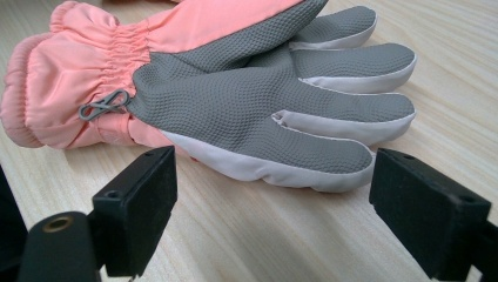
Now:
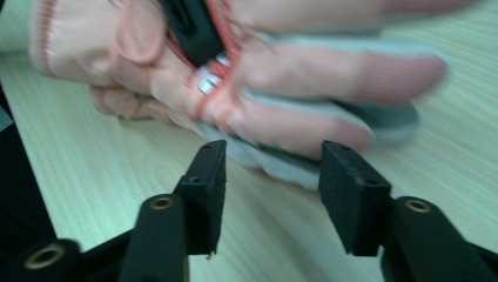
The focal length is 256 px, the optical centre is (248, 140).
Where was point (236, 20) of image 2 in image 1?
moved
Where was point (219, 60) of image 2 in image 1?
moved
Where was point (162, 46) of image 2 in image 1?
moved
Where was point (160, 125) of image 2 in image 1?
hidden
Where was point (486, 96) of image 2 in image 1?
[470, 55]
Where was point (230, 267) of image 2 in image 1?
[200, 230]
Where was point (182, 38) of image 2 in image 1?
moved
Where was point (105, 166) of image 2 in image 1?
hidden
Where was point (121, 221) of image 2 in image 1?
[86, 187]
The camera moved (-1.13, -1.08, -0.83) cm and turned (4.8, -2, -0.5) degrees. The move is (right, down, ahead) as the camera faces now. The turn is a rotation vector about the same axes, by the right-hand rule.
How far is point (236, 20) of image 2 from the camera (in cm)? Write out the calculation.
Match in image 1: it moved, so can't triangulate
Estimated depth: about 12.8 cm
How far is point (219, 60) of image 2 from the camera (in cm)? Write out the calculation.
Match in image 1: it moved, so can't triangulate
Estimated depth: about 14.3 cm
